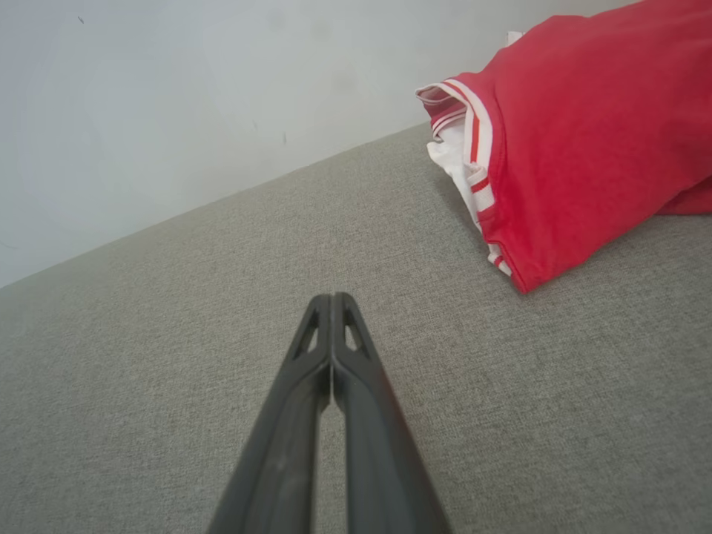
In this image, is the point at <332, 488> over 20cm away from the camera? (yes/no)

no

Camera-to-point at <584, 504> range?

10.7cm

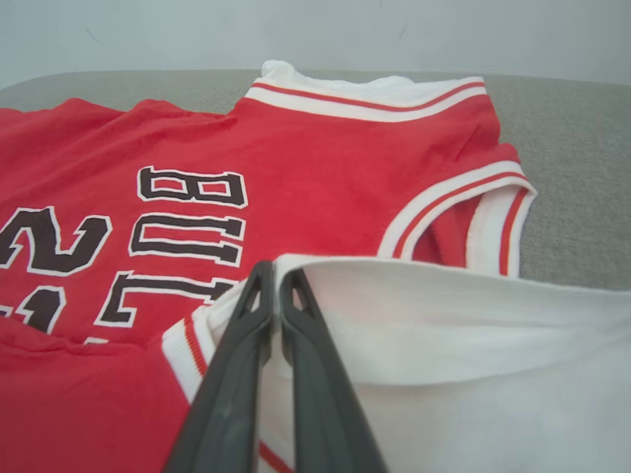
In this image, is the point at <54, 48> over 100cm away from the camera? (yes/no)

no

Camera-to-point at <112, 207> range?

14.3cm

